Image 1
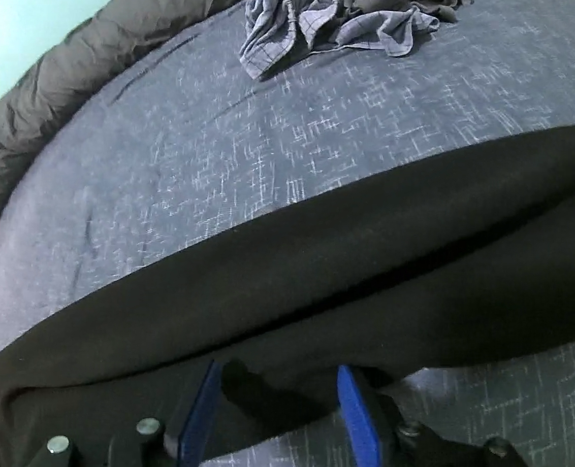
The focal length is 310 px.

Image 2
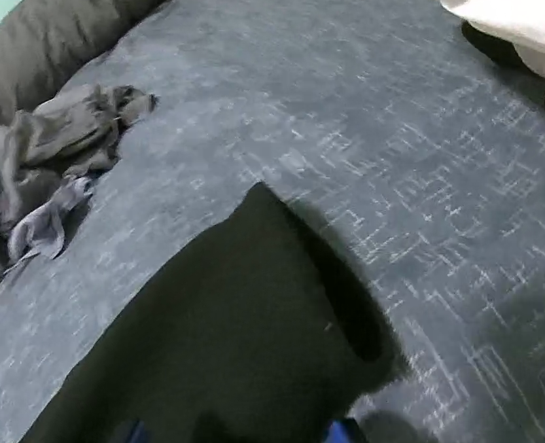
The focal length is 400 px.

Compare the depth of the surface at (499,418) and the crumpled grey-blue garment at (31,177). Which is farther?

crumpled grey-blue garment at (31,177)

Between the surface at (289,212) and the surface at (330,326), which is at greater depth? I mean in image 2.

surface at (289,212)

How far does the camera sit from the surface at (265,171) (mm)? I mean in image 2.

230

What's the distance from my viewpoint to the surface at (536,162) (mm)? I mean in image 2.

154

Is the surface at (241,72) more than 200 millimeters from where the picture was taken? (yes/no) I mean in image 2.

yes

